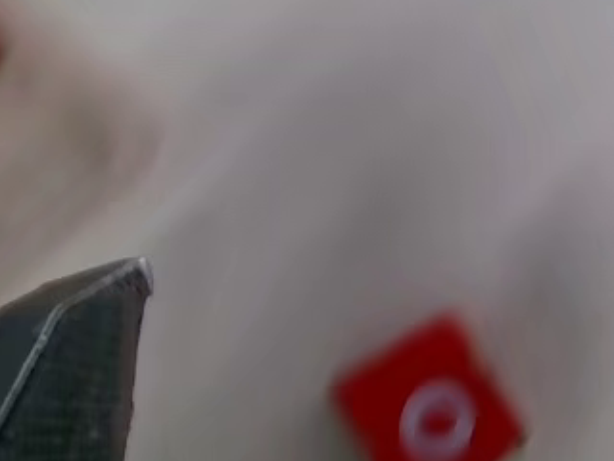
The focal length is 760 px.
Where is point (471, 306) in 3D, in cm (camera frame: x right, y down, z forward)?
(3.5, 1.6, 16.1)

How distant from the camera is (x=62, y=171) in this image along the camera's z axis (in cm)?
17.6

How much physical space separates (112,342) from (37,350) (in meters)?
0.018

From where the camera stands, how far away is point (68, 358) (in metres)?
0.075

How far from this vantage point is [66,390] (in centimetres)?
7.4

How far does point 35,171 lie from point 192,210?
0.037 meters

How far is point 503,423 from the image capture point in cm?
14.1

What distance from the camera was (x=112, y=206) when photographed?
0.570 ft

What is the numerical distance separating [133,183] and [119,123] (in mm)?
16

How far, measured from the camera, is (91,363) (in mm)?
81

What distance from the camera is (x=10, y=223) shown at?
6.77 inches

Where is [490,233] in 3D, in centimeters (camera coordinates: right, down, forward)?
(4.1, 0.1, 16.9)

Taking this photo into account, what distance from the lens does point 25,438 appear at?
0.216 feet

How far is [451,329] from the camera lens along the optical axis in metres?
0.151

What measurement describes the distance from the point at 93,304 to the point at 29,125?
109 mm

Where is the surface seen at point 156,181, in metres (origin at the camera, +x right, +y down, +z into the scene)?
(-0.034, -0.011, 0.176)
